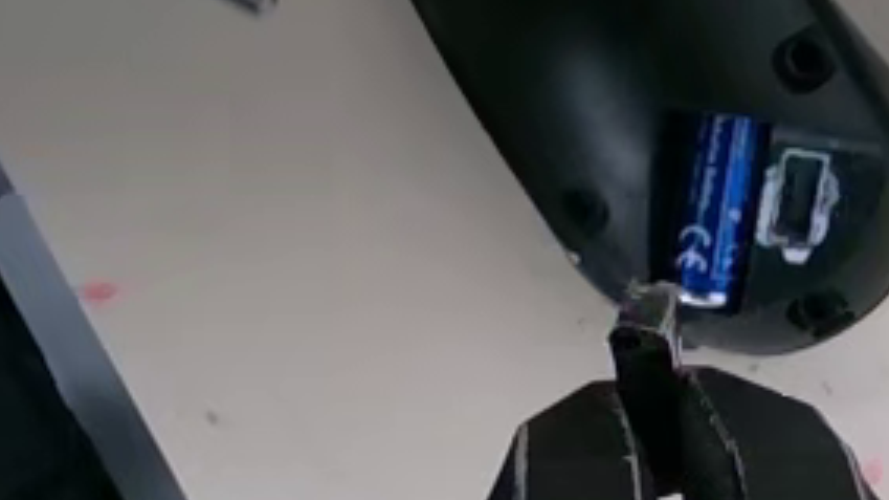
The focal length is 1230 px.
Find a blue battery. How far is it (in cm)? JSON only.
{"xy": [730, 139], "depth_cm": 18.7}
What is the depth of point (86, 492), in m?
0.406
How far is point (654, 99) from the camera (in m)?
0.188
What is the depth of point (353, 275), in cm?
23.8
